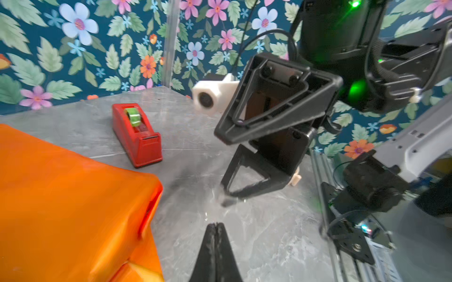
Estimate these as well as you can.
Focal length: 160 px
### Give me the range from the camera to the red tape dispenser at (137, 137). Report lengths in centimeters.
Roughly 30.4 cm from the viewpoint.

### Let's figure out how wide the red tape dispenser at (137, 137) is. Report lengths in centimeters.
Something like 7.6 cm.

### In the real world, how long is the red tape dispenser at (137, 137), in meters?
I'd guess 0.159 m.

